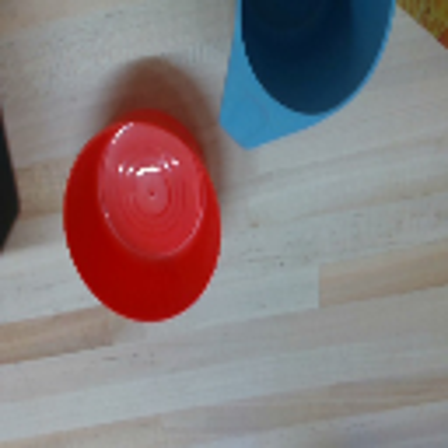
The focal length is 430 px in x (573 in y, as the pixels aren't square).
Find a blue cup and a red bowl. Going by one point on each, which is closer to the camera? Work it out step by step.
Blue cup: pixel (295, 64), depth ≈ 28.5 cm
Red bowl: pixel (141, 222), depth ≈ 37.0 cm
Comparison: 28.5 < 37.0
Closer: blue cup
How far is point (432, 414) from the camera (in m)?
0.445
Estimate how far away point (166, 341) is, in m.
0.416
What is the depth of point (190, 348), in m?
0.419
